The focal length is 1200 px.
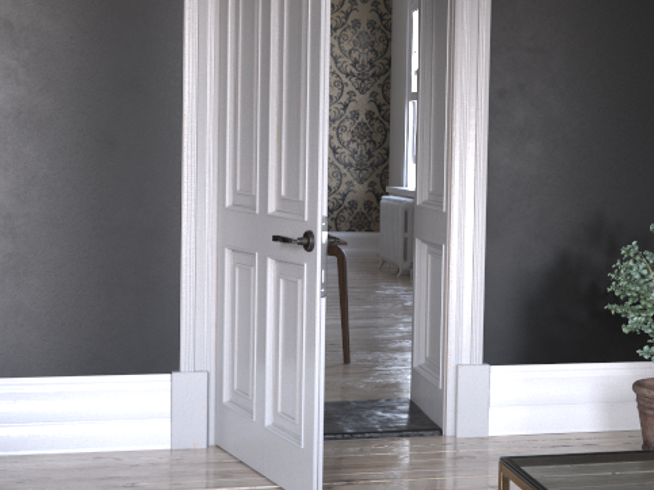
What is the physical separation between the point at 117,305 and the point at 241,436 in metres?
0.80

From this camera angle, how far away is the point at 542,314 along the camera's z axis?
5661 mm

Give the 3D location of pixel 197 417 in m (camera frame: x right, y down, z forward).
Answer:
(-0.57, 0.76, 5.37)

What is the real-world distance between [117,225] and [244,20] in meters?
1.05

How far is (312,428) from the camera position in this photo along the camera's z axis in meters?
4.46

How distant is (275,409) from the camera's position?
4839 mm

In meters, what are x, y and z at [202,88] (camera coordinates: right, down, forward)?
(-0.54, -0.69, 5.30)

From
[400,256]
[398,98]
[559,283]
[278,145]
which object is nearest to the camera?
[278,145]

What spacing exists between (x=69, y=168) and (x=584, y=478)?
3101 millimetres

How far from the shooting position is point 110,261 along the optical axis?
209 inches

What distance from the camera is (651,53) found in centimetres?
565

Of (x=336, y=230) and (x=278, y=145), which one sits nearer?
(x=278, y=145)

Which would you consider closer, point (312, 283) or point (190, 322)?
point (312, 283)

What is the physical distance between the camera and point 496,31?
551 centimetres

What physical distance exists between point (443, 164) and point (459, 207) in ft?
1.18

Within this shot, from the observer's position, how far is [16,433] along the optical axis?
5260mm

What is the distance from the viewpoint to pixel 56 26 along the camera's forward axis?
519 cm

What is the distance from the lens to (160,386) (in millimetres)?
5365

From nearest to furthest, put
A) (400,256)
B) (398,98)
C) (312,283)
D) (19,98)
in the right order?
(312,283) → (19,98) → (400,256) → (398,98)

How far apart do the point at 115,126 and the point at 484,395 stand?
2.07m

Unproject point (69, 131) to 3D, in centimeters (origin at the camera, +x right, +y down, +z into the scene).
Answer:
(-109, -48, 523)

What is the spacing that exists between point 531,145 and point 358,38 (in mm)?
9196

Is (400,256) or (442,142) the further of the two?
(400,256)
